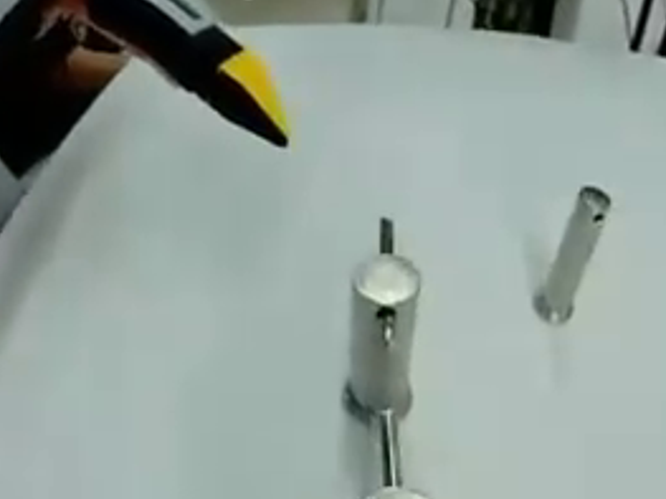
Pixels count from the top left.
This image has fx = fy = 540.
### The surface at (368, 183) and the surface at (446, 274): which of them is farther from the lens?
the surface at (368, 183)

### The surface at (401, 8) and the surface at (72, 173): which of them is farther from the lens?
the surface at (401, 8)

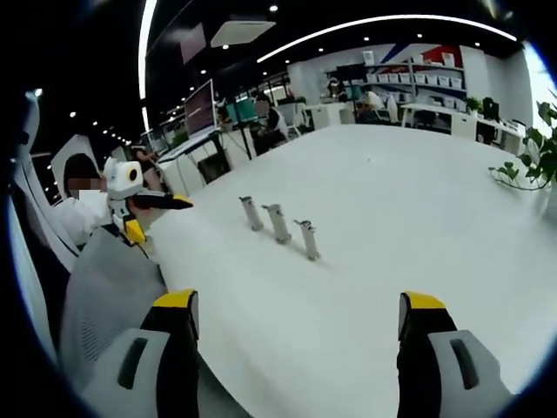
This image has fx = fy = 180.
### The surface at (215, 268) and the surface at (207, 225): which of them is farther from the lens?
the surface at (207, 225)

### The surface at (333, 203) and the surface at (285, 330): which of them is farther from the lens?
the surface at (333, 203)

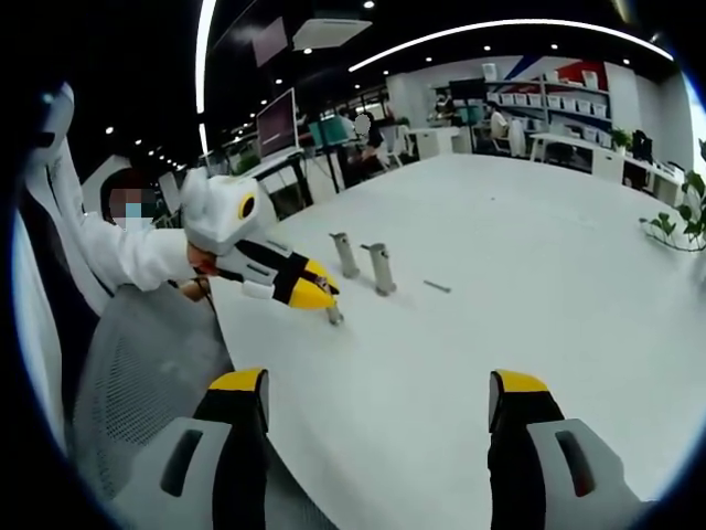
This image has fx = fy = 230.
### The surface at (252, 113) and the surface at (203, 368): which of them is farther from the lens?
the surface at (252, 113)

### The surface at (302, 226) and the surface at (207, 233): which of them is farther from the lens?
the surface at (302, 226)

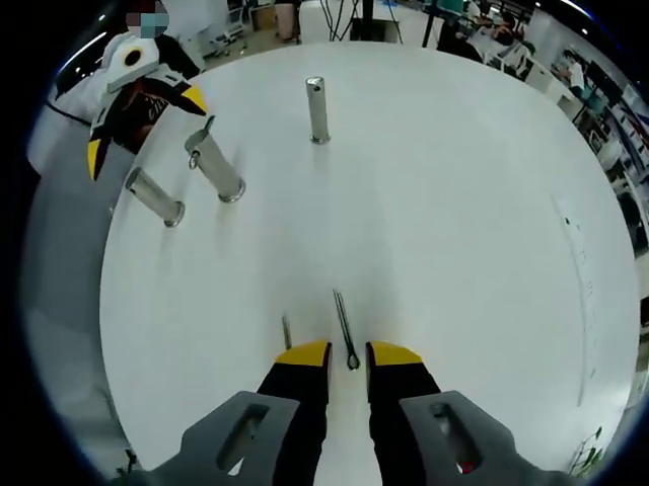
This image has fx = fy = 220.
### The surface at (421, 278) and the surface at (193, 203): which of them is farther from the lens?
the surface at (193, 203)

